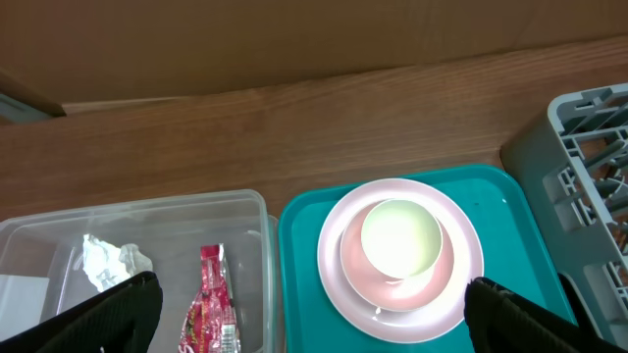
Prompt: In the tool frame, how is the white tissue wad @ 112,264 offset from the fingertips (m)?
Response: 0.232 m to the left, 0.176 m down and 0.210 m forward.

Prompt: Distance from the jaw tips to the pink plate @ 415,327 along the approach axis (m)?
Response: 0.165 m.

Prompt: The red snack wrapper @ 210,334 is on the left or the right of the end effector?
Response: Left.

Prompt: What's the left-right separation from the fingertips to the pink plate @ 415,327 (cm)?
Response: 10.9 cm to the right.

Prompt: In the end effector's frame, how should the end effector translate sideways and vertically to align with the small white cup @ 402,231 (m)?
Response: 0.084 m to the right and 0.107 m down.

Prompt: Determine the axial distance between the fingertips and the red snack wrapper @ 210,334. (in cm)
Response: 17.2 cm.

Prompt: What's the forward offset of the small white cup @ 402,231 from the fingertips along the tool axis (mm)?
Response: 179 mm.

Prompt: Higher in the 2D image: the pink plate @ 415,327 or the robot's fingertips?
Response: The robot's fingertips.

